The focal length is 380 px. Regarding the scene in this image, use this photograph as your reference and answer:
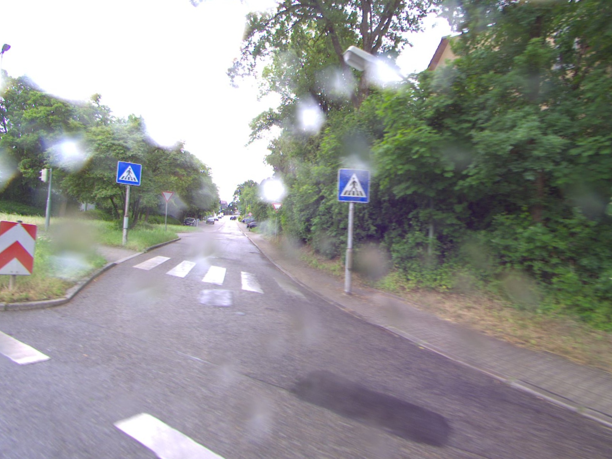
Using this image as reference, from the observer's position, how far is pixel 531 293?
7.52 m

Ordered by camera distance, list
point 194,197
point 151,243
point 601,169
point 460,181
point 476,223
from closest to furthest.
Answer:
point 601,169, point 460,181, point 476,223, point 151,243, point 194,197

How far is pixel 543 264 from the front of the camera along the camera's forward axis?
7.25 m

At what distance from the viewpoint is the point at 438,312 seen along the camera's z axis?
7.99 m

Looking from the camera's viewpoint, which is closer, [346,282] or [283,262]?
[346,282]

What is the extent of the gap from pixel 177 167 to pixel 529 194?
16.0 metres

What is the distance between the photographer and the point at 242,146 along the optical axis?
1179 inches

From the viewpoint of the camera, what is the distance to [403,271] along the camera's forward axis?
10.0 m

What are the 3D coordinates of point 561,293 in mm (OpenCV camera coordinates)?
(4939, 1191, 6940)

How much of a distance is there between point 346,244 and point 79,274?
307 inches

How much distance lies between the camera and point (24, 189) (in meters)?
43.7

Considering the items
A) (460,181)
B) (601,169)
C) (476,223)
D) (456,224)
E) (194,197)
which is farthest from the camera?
(194,197)

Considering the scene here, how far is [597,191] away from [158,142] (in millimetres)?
17245

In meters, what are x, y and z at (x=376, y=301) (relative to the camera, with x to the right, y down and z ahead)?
(1.74, 1.70, 9.09)

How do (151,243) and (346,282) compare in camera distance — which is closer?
(346,282)

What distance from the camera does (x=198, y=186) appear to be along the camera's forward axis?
217 feet

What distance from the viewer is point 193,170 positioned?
20542mm

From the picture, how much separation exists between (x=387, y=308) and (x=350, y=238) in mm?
4763

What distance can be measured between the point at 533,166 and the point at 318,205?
9776 mm

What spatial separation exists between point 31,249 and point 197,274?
202 inches

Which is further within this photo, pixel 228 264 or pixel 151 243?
pixel 151 243

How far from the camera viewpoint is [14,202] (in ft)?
137

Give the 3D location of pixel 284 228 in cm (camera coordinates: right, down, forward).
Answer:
(-135, -9, 2514)
